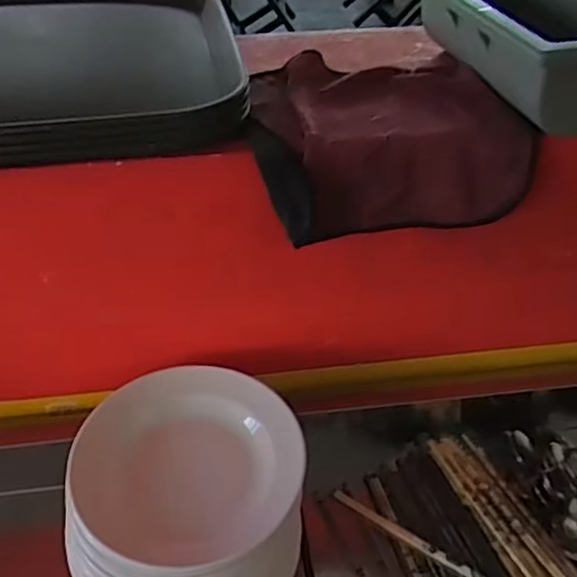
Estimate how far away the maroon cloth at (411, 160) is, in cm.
66.6
